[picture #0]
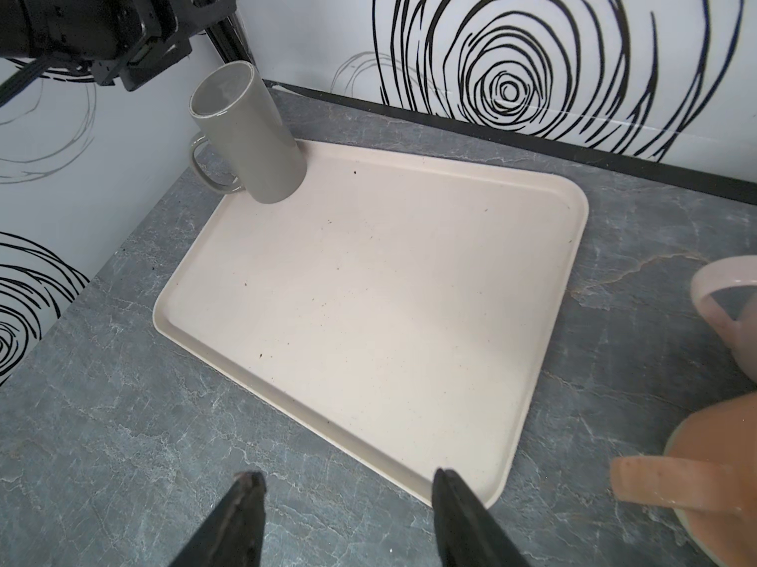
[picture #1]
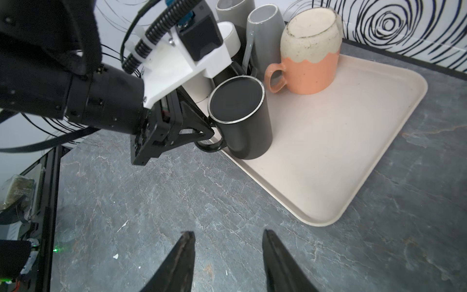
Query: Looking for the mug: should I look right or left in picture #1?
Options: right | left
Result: right
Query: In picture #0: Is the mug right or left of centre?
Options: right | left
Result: left
